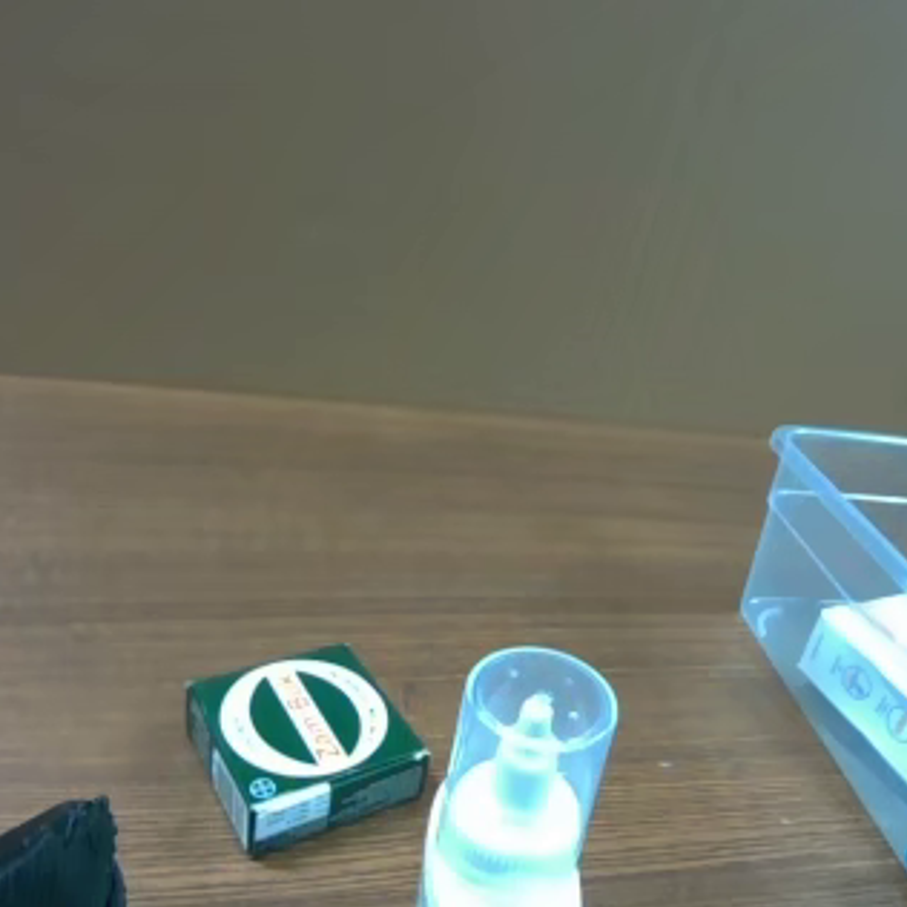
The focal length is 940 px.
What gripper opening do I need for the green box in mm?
64
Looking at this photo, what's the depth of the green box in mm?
310
